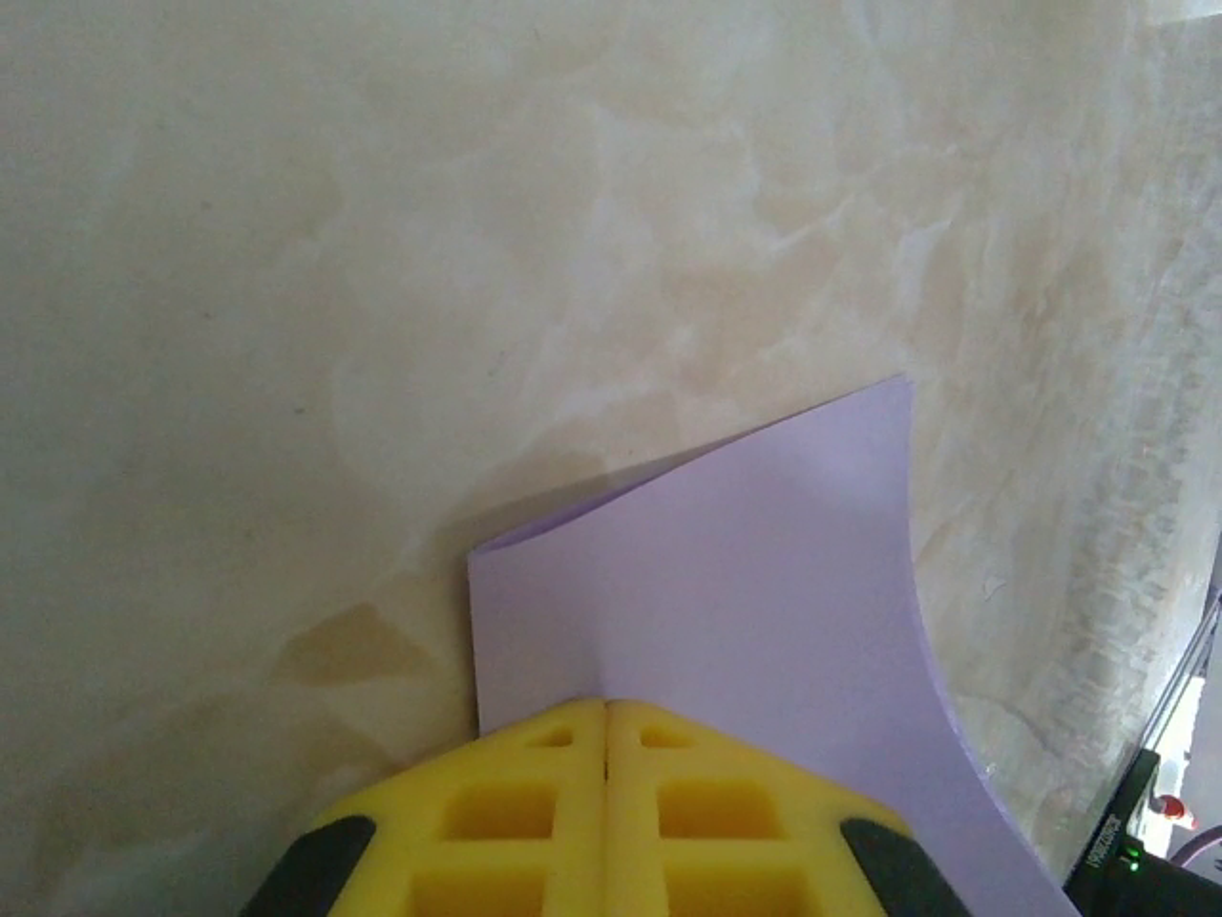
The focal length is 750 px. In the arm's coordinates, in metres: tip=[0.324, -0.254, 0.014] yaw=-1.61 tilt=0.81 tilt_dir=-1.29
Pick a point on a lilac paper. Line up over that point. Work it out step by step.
Lilac paper: pixel (736, 591)
Going straight down, the gripper lands at: (596, 734)
Offset right in the picture ~ 0.027 m
Offset up in the picture ~ 0.012 m
Picture right, in the arm's axes = (cos(yaw), sin(yaw)) = (cos(-1.61), sin(-1.61)) = (-0.039, -0.999)
Picture up, in the arm's axes = (-sin(yaw), cos(yaw)) = (0.999, -0.039)
Move = offset right * picture right + offset up * picture up = 0.027 * (-0.039, -0.999) + 0.012 * (0.999, -0.039) = (0.011, -0.027) m
Goal = tip + move = (0.324, -0.254) + (0.011, -0.027) = (0.335, -0.281) m
Length of the move = sqrt(0.011**2 + (-0.027)**2) = 0.029 m
Lined up to begin with (within 0.02 m)? 0.029 >= 0.02, so no
